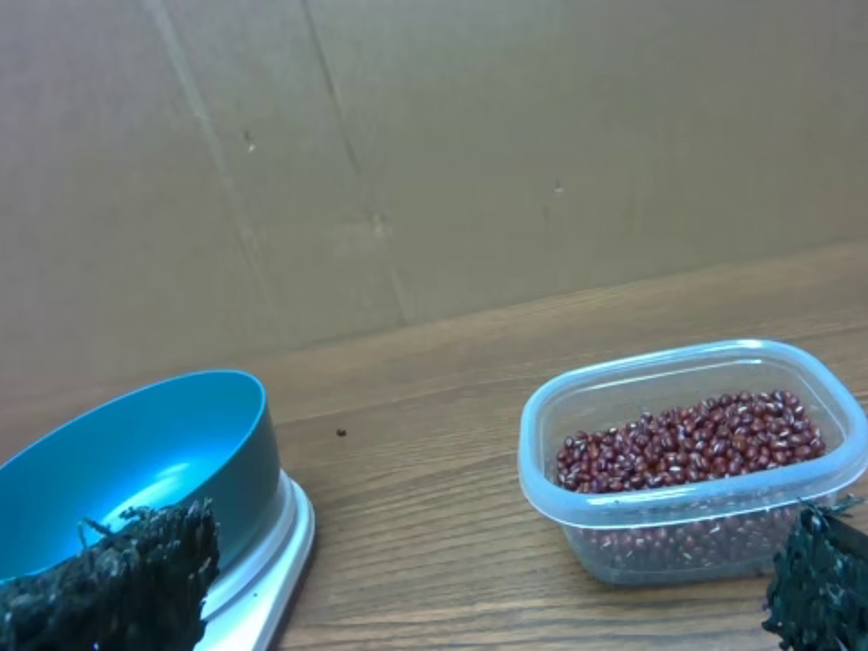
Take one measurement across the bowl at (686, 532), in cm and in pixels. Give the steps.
Actual size ≈ 12.1 cm
Opposite edges: (677, 350), (715, 577)
Size in pixels = √((715 - 677)² + (577 - 350)²) = 230 px
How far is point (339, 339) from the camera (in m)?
0.66
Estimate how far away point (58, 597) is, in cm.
6.2
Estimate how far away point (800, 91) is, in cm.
53.1
